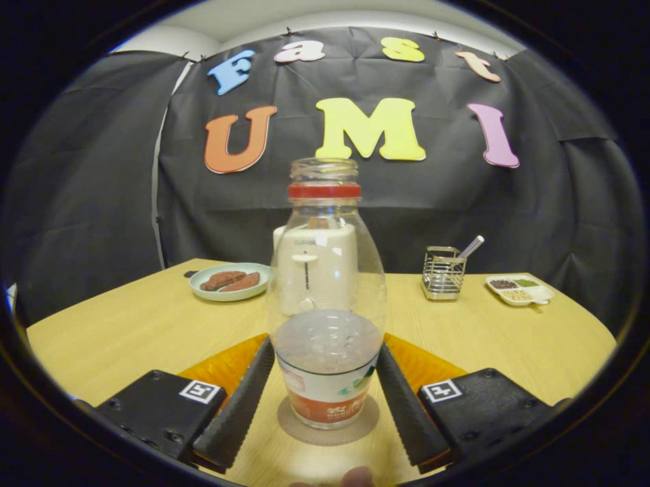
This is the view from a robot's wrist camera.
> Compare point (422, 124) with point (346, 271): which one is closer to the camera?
point (346, 271)
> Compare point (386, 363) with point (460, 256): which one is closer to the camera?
point (386, 363)
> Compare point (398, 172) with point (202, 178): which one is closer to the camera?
point (398, 172)
